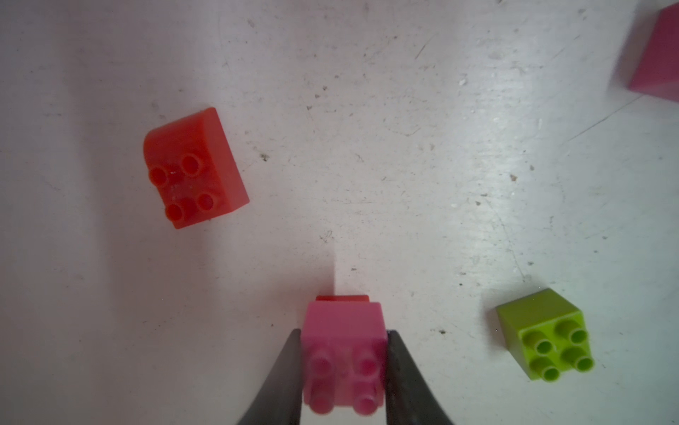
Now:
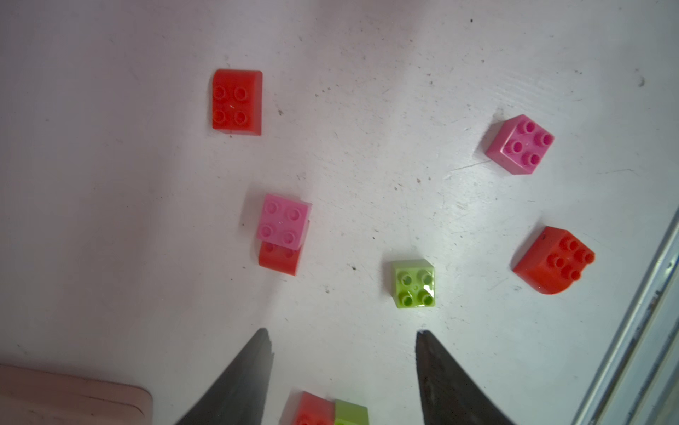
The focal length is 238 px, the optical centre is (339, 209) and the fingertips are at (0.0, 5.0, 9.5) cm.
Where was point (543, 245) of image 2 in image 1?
out of view
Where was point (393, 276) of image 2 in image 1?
[512, 334]
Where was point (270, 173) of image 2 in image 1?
[282, 248]
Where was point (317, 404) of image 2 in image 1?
out of view
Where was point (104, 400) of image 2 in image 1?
out of view
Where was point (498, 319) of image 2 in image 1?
out of view
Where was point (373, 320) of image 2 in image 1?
[488, 385]
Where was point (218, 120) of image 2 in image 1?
[176, 220]
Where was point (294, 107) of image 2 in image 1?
[281, 141]
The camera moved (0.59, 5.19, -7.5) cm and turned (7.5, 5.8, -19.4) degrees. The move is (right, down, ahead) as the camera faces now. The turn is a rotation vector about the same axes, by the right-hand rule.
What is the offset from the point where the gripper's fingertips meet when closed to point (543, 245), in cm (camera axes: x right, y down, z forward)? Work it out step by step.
In image 1: out of view, so can't triangulate
Depth ≈ 19.7 cm
Right of the camera ≈ 16.9 cm
Down from the camera ≈ 2.8 cm
From the fingertips = (right, down, depth) - fingertips = (16.9, 2.8, 19.7) - (0.0, 5.0, 9.5) = (16.9, -2.2, 10.2) cm
Between the fingers? no
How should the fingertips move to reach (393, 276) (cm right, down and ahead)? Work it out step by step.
In image 1: (512, 334)
Lens distortion: small
Corrected for the turn = (512, 334) rotated by (-7.5, -5.8, 19.4) degrees = (435, 418)
Disparity in y = 418 - 276 = 142 px
Pixels from centre = 418 - 209 = 209 px
Depth = (focal length × move down - pixels from centre × move ahead) / disparity = (238 × 5.19 - 209 × (-7.5)) / 142 = (1235.22 - (-1567.5)) / 142 = 2802.72 / 142 = 19.7 cm
Right of the camera ≈ 4.5 cm
Down from the camera ≈ 5.2 cm
From the fingertips = (right, down, depth) - fingertips = (4.5, 5.2, 19.7) - (0.0, 5.0, 9.5) = (4.5, 0.2, 10.2) cm
Between the fingers? no
